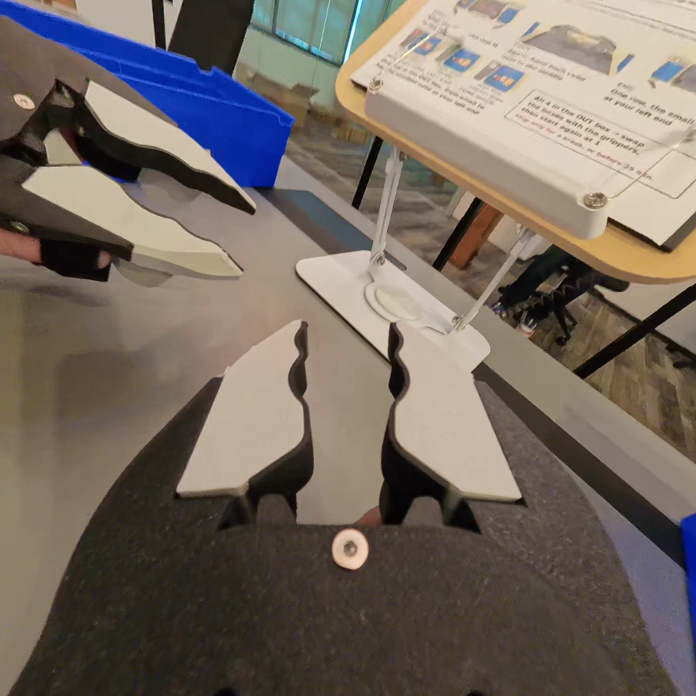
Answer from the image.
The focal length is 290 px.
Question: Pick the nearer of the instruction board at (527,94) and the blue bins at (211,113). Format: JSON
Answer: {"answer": "instruction board"}

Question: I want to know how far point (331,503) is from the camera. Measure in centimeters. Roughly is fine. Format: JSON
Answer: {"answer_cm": 18}

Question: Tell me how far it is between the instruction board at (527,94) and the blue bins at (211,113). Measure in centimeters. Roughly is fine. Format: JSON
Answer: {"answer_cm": 34}

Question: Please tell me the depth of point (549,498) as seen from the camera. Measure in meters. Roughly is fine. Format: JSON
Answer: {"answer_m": 0.06}

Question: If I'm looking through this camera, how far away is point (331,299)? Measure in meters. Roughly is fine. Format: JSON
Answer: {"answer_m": 0.32}

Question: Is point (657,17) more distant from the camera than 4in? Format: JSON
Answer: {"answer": true}

